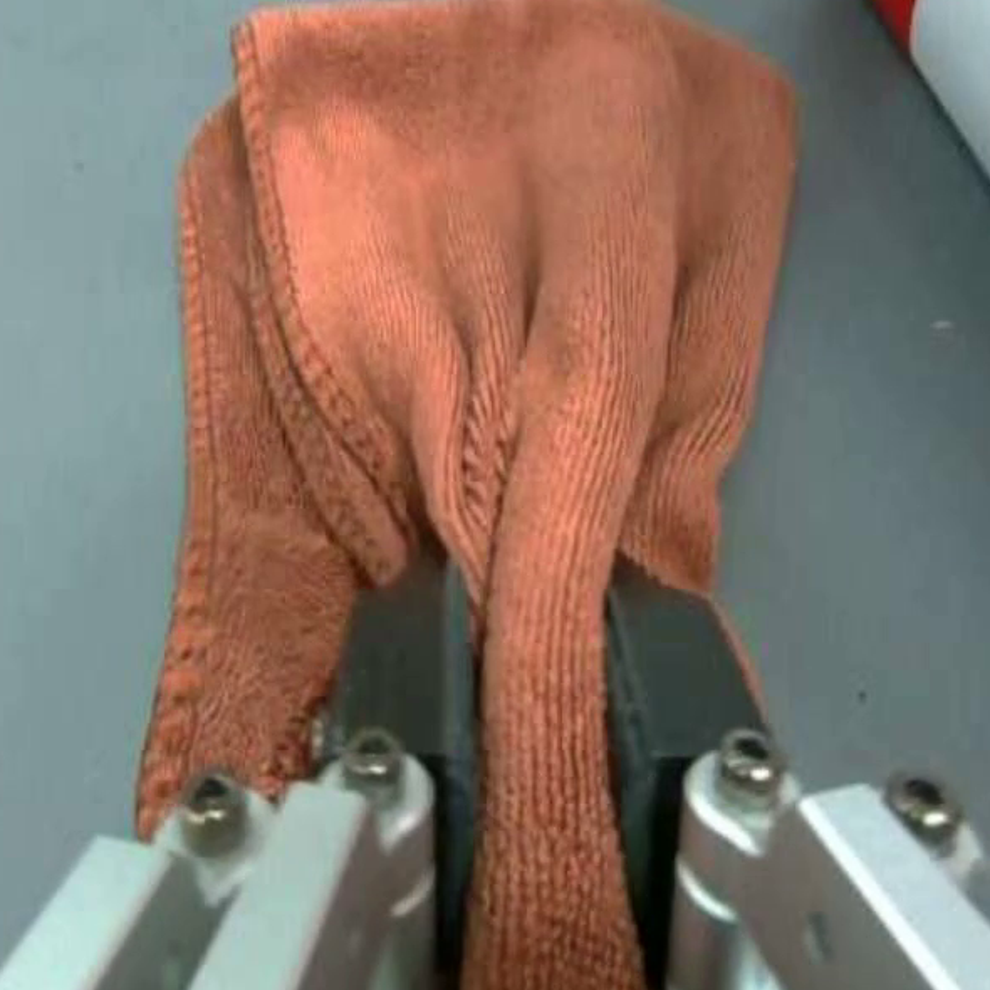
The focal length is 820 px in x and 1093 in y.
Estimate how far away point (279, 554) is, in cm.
13.4
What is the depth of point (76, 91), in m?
0.23
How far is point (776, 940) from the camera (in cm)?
8.1
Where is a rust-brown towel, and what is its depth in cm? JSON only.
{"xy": [497, 331], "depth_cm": 13.9}
